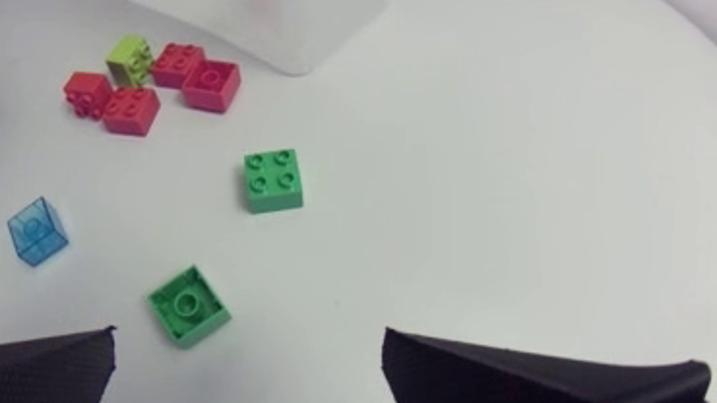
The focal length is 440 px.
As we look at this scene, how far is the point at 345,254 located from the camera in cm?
25.4

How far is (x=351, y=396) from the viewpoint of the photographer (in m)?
0.215

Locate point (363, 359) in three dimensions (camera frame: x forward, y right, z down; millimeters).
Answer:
(225, 5, 83)

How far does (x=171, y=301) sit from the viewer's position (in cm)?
22.1

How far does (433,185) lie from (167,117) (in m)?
0.192

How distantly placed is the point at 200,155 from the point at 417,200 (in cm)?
14.5

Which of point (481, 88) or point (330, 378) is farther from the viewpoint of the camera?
point (481, 88)

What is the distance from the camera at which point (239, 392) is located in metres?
0.209

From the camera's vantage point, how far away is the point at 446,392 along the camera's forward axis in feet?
0.259

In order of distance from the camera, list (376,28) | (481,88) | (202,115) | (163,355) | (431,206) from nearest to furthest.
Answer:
(163,355)
(431,206)
(202,115)
(481,88)
(376,28)

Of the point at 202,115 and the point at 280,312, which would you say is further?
the point at 202,115

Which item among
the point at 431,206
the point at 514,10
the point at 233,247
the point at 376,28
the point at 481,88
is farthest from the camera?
the point at 514,10

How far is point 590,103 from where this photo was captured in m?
0.340

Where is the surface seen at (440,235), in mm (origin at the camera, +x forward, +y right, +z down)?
(265, 51, 20)

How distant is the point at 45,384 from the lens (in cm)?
5.7

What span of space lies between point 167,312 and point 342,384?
102 millimetres

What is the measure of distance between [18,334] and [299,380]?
180 millimetres

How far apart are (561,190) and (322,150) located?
6.71 inches

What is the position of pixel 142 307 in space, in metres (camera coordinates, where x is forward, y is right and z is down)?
(0.226, -0.122, 0.061)

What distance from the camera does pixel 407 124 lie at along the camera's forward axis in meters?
0.306

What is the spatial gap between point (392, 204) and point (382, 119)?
0.222ft

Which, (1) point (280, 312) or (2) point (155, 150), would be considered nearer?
(1) point (280, 312)

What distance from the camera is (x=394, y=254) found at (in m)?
0.257
